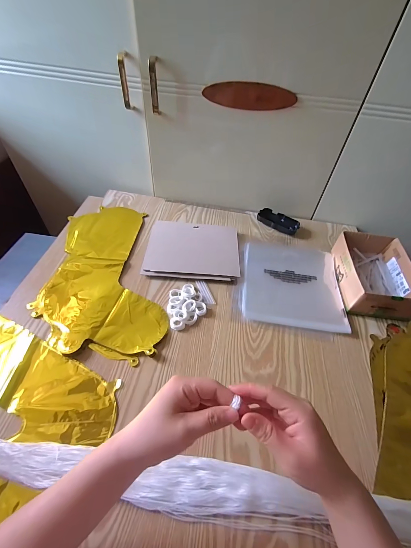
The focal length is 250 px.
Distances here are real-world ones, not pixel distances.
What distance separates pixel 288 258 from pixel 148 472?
488 mm

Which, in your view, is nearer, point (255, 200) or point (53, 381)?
point (53, 381)

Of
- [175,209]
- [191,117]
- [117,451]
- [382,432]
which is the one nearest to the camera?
[117,451]

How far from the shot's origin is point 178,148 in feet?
2.12

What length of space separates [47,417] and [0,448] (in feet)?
0.19

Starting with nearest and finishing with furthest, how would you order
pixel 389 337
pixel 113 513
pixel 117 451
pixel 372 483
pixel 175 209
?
pixel 117 451
pixel 113 513
pixel 372 483
pixel 389 337
pixel 175 209

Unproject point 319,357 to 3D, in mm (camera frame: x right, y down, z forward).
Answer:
(204, 150, 456)

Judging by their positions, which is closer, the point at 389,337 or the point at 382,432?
the point at 382,432

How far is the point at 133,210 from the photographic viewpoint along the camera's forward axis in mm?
707

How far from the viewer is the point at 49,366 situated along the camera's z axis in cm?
41.9

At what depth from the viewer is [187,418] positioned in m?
0.23

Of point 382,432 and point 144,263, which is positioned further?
point 144,263

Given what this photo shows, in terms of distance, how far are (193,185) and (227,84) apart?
0.25 meters

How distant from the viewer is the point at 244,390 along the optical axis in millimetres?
249

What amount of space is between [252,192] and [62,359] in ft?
2.00

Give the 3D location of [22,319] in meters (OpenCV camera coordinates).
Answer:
(-0.339, 0.084, 0.472)

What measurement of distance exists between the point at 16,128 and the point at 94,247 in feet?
1.53

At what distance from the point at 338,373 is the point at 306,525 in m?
0.21

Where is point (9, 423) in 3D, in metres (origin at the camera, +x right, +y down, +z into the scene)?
(-0.281, 0.214, 0.365)

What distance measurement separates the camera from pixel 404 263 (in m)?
0.55

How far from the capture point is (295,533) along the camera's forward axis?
0.31 m

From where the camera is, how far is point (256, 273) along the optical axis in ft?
1.88

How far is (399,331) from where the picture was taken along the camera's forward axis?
50.2 cm
